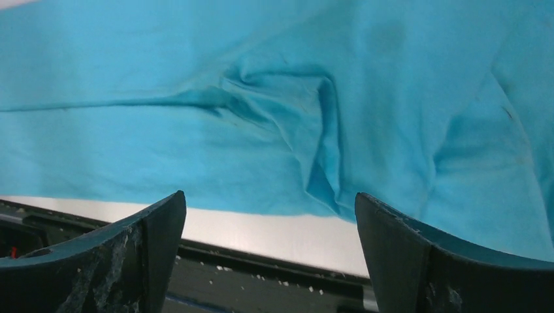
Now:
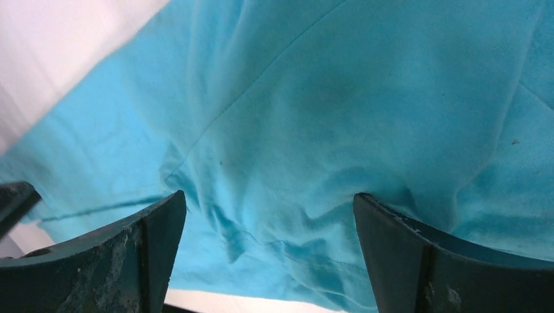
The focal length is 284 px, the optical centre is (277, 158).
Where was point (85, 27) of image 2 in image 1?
out of view
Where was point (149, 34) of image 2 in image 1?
out of view
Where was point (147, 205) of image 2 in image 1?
[155, 107]
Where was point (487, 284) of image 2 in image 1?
on the gripper
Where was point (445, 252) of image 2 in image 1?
on the gripper
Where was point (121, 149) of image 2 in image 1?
[157, 45]
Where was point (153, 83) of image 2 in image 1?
out of view
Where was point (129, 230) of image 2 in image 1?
on the gripper
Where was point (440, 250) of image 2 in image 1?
on the gripper
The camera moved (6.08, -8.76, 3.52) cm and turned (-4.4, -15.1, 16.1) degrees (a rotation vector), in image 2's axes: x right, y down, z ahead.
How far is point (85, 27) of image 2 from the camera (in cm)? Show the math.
Match in image 1: out of view, so can't triangulate
Estimated depth: about 18.1 cm
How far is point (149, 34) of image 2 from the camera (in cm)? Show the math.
Match in image 1: out of view, so can't triangulate
Estimated depth: about 16.0 cm
